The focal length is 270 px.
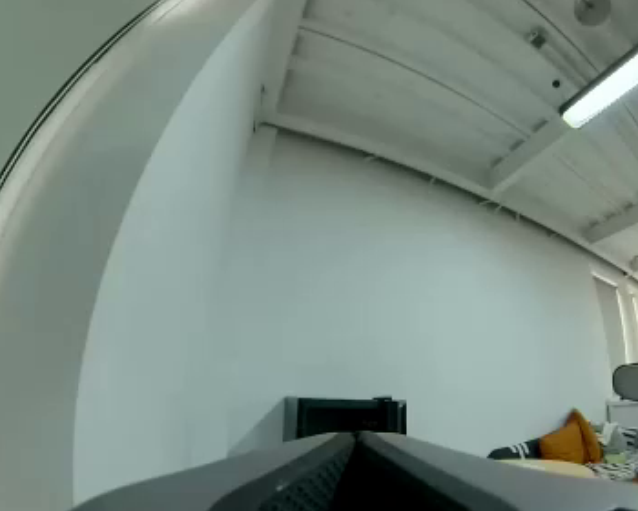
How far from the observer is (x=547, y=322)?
1943mm

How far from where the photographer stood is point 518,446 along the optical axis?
132.1cm

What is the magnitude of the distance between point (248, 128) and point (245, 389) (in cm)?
147.0

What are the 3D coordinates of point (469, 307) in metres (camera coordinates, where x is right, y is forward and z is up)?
(1.083, 1.779, -0.356)

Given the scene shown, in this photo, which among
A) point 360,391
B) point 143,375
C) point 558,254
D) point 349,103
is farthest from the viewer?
point 558,254

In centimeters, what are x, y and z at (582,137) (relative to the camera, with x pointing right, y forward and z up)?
(206.9, 160.9, 105.6)

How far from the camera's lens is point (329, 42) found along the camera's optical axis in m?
1.511

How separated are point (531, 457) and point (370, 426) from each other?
1.412 metres

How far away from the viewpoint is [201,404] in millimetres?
1125

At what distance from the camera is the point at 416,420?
53.06 inches

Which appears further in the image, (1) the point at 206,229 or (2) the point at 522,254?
(2) the point at 522,254

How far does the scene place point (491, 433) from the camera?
139.3cm

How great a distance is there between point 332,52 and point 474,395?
2.394 meters

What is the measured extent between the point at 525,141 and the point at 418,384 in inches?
79.93

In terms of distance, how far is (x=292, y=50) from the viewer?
1529 mm

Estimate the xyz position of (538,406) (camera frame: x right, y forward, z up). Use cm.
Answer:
(173.5, 156.2, -115.3)

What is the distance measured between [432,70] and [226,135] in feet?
4.574

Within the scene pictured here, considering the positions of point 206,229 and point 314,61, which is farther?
point 314,61

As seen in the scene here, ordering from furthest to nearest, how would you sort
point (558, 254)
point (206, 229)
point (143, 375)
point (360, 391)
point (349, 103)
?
point (558, 254) > point (349, 103) > point (360, 391) > point (206, 229) > point (143, 375)

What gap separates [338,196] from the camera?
1894mm

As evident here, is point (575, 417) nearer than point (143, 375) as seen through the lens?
No

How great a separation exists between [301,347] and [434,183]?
1753mm

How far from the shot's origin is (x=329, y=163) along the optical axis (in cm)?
200.8
